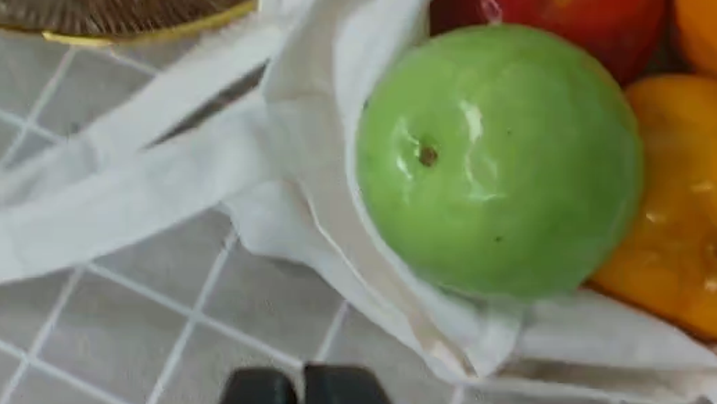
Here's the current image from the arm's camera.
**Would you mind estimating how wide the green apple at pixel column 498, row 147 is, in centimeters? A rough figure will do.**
8 cm

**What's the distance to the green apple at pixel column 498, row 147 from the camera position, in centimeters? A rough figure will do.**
33 cm

